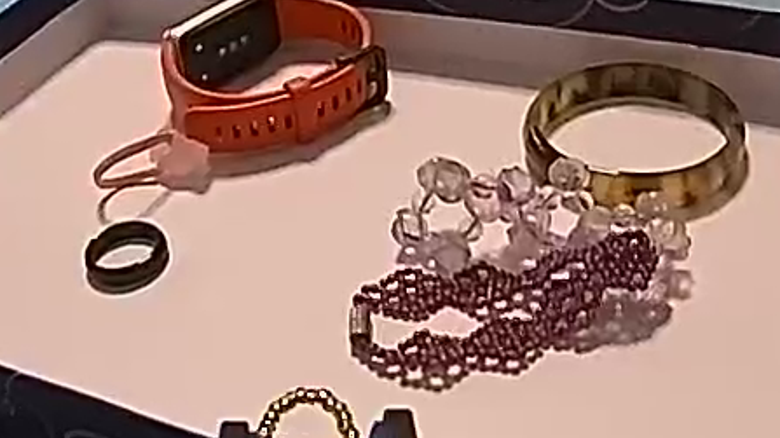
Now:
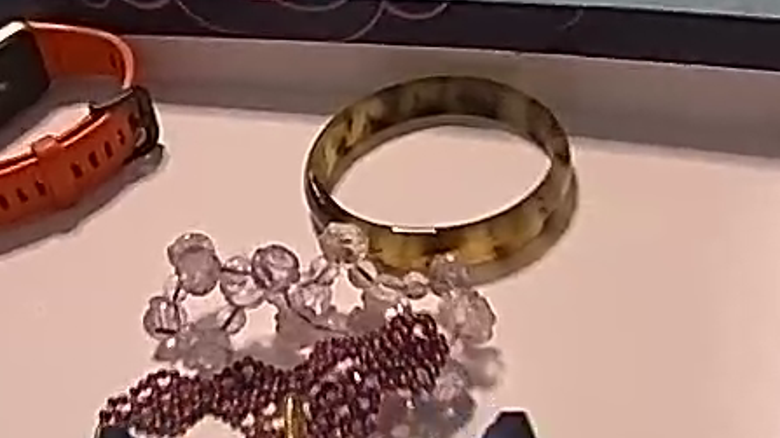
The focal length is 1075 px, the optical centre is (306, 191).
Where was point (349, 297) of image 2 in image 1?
[566, 222]
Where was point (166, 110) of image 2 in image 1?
[393, 73]
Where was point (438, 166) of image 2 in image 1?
[632, 132]
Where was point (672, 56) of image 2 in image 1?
out of view
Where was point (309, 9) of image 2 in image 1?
out of view
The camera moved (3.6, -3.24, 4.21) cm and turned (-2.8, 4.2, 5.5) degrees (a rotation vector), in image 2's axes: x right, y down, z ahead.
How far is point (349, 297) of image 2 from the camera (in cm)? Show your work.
In image 1: (566, 222)
Lens distortion: small
Corrected for the turn = (566, 222) rotated by (2.8, -4.2, -5.5) degrees = (483, 148)
Disparity in y = 148 − 297 = -149 px
Pixels from centre = 148 − 191 = -43 px
Depth = (focal length × move down − pixels from centre × move ahead) ÷ disparity = (1075 × (-3.24) − (-43) × 4.21) ÷ (-149) = (-3483 − (-181.03)) ÷ (-149) = -3301.97 ÷ (-149) = 22.2 cm
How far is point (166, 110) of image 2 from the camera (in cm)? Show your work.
In image 1: (393, 73)
Lens distortion: small
Corrected for the turn = (393, 73) rotated by (2.8, -4.2, -5.5) degrees = (300, 16)
Disparity in x = 300 − 166 = 134 px
Pixels from centre = 300 − 306 = -6 px
Depth = (focal length × move right − pixels from centre × move ahead) ÷ disparity = (1075 × 3.6 − (-6) × 4.21) ÷ 134 = (3870 − (-25.26)) ÷ 134 = 3895.26 ÷ 134 = 29.1 cm
